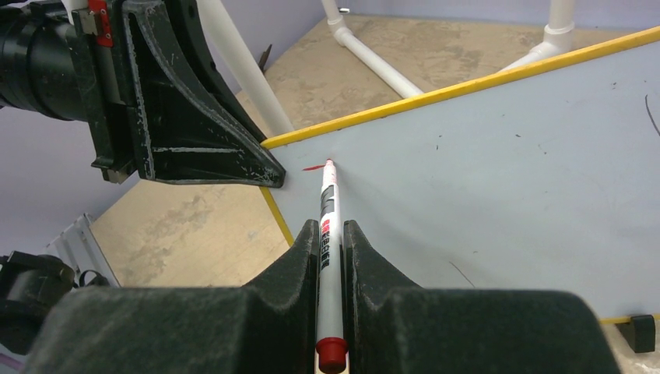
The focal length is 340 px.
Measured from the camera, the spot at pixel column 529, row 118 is 19 cm away.
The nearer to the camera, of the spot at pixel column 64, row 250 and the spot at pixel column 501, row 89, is the spot at pixel column 501, row 89.
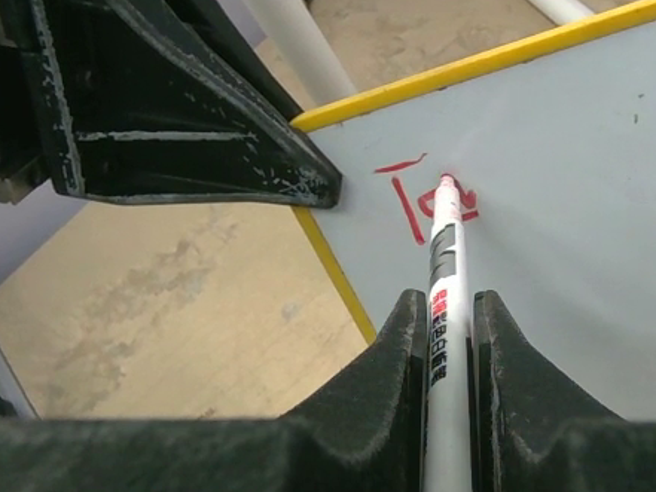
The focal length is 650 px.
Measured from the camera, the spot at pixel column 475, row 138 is 20 cm away.
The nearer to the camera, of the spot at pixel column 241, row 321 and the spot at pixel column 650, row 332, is the spot at pixel column 650, row 332.
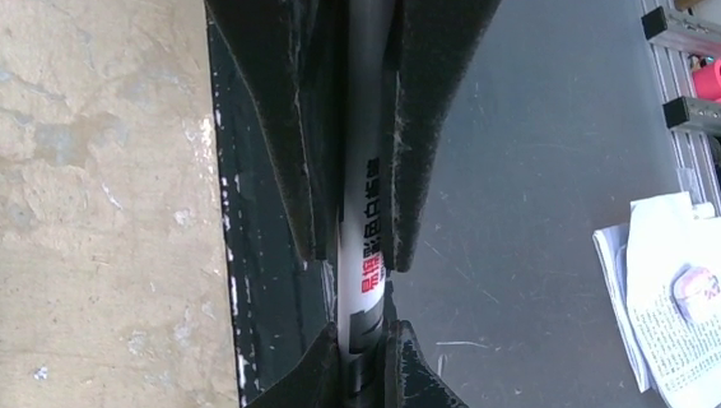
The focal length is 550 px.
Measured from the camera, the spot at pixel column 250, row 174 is 36 cm away.
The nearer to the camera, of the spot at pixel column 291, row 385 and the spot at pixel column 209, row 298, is the spot at pixel column 291, row 385.
